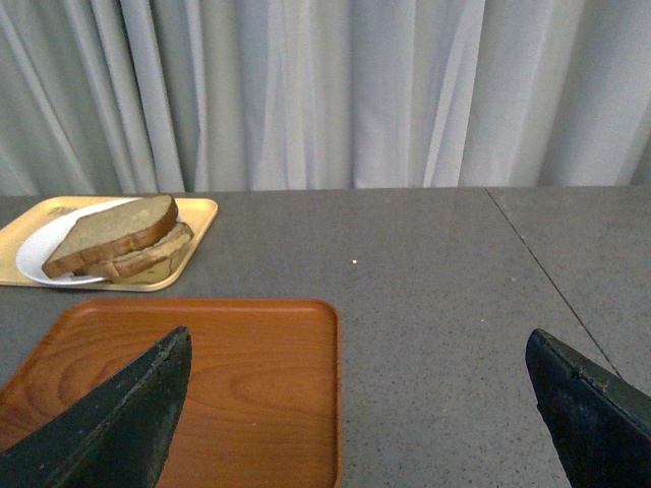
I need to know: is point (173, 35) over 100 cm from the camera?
nope
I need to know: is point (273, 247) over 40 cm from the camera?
yep
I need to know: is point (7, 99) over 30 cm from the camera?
yep
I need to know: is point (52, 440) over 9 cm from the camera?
nope
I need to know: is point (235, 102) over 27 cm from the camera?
yep
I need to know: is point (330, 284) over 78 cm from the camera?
nope
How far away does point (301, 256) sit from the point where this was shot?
54.9 cm
